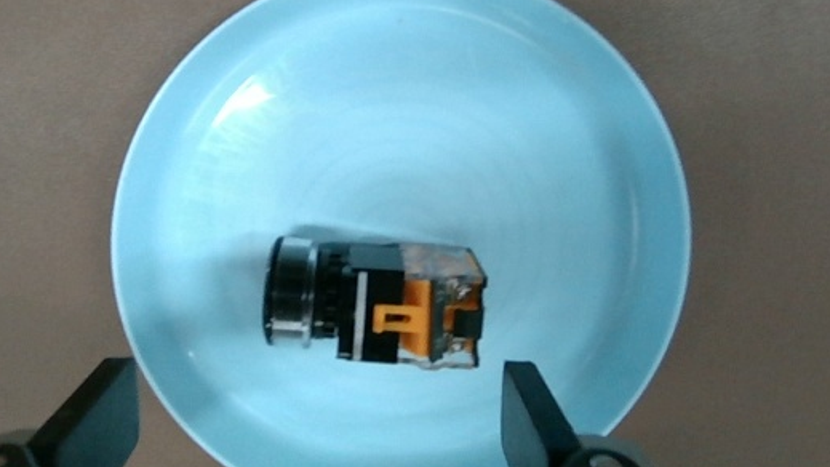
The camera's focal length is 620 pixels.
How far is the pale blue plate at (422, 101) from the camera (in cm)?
19.8
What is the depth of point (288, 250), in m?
0.196
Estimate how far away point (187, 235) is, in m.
0.207
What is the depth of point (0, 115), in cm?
20.9
